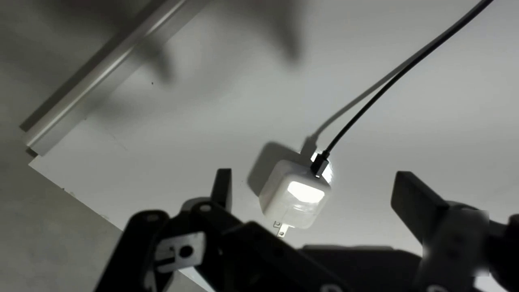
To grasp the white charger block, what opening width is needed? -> About 4.9 centimeters
